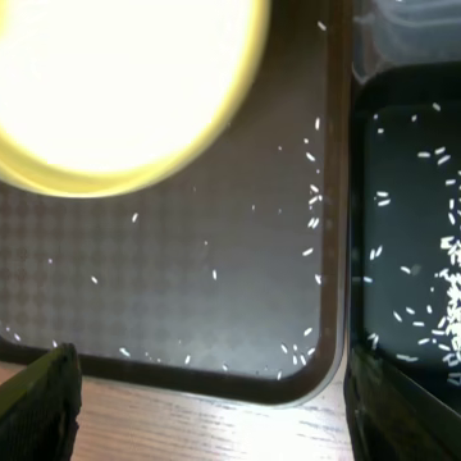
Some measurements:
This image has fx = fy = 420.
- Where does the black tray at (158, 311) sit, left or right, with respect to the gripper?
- It's left for the black tray at (158, 311).
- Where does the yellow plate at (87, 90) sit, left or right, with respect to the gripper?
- It's left for the yellow plate.
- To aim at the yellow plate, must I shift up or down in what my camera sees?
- I'd say up.
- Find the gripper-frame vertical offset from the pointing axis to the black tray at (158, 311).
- Move 10.6 cm down.
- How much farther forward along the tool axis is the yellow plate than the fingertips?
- About 16.2 cm, forward only.
